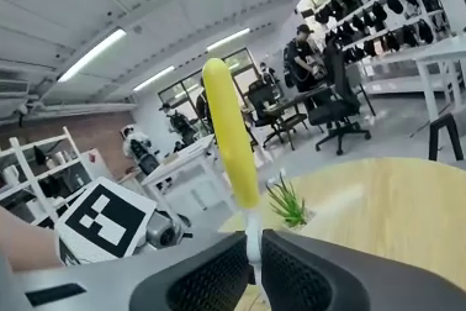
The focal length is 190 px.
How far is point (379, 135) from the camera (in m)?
1.900
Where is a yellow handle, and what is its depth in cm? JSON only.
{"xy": [226, 111], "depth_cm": 10.1}
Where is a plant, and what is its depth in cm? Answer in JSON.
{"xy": [285, 206], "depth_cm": 30.8}
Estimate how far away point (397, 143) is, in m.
1.577
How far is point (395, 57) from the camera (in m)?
2.117
